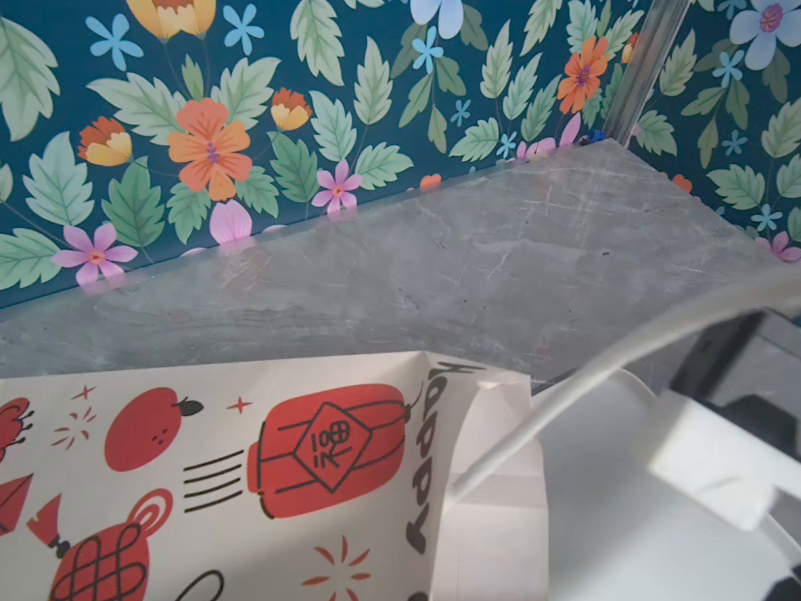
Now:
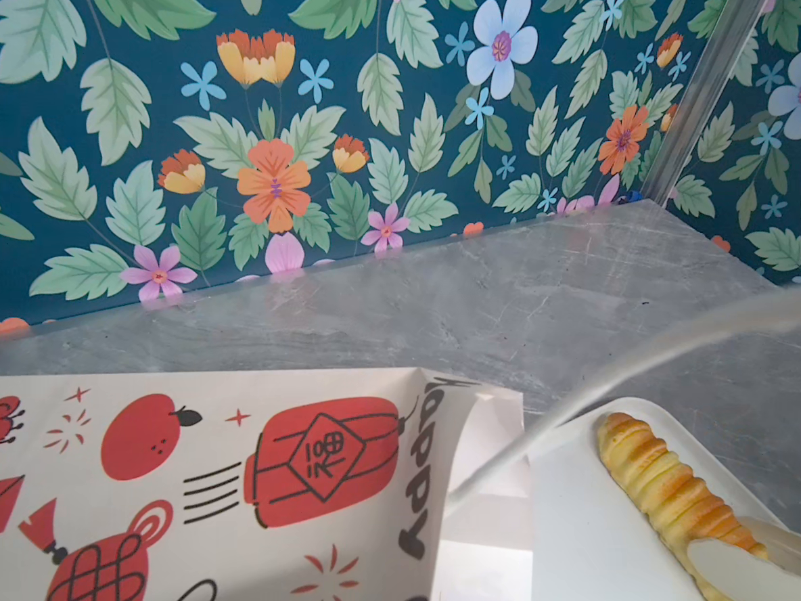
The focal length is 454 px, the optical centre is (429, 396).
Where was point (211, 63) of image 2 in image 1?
[121, 16]
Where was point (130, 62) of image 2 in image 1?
[26, 20]
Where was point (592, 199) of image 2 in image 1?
[554, 141]
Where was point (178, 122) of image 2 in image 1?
[92, 86]
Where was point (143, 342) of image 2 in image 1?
[85, 332]
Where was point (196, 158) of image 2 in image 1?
[118, 125]
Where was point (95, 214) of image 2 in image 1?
[13, 195]
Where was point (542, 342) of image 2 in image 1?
[503, 302]
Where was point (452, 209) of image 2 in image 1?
[407, 162]
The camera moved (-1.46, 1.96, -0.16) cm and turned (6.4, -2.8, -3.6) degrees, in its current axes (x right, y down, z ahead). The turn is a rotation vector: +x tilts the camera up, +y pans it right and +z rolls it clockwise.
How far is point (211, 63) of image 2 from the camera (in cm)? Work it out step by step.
In image 1: (121, 16)
Lens distortion: small, but non-square pixels can throw off triangulation
Estimated depth ≈ 36.0 cm
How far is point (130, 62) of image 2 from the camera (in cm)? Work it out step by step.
In image 1: (26, 20)
Lens distortion: small, but non-square pixels can throw off triangulation
Estimated depth ≈ 33.6 cm
